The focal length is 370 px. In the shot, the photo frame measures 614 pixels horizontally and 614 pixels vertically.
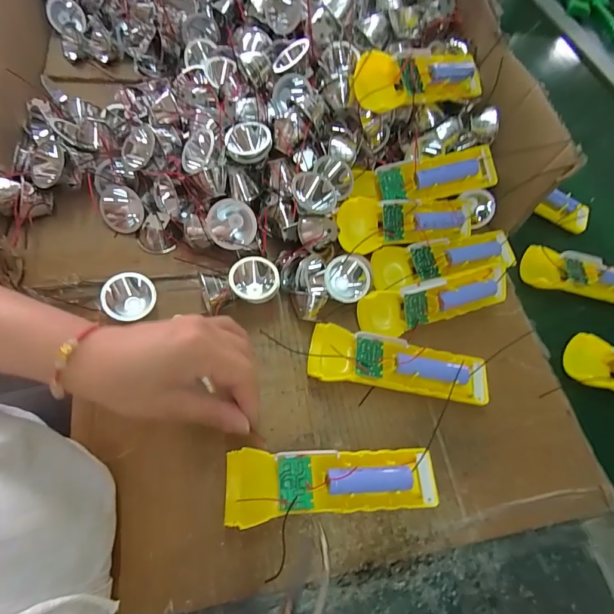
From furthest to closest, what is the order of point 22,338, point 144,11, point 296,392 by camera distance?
point 144,11 > point 296,392 > point 22,338

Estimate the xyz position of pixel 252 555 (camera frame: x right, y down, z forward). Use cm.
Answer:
(-4.0, 18.2, 27.2)

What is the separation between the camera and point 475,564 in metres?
0.282

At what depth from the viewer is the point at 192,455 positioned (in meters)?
0.293

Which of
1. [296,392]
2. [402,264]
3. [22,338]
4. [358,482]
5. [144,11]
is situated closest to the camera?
[22,338]

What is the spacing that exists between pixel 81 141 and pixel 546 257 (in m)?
0.477

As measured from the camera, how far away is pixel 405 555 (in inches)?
10.94

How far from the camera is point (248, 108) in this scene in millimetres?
363

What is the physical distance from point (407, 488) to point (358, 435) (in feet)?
0.187

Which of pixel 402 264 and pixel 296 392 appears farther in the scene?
pixel 402 264

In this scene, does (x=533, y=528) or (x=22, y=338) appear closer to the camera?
(x=22, y=338)

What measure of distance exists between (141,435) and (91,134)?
0.275m

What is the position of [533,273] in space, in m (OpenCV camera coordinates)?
(0.240, -0.036, 0.394)

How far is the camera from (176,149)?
1.189 ft

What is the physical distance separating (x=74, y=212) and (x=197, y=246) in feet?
0.408

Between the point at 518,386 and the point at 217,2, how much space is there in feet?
1.730

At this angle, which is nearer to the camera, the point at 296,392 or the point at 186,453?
the point at 186,453

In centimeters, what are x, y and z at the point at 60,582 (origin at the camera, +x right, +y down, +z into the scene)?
(-13.0, 14.5, 19.6)

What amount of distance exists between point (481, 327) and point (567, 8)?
2.186 feet

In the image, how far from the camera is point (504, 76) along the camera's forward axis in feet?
1.212

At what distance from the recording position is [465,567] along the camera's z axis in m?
0.280

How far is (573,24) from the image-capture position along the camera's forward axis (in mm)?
654

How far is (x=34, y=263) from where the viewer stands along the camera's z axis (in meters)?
0.332
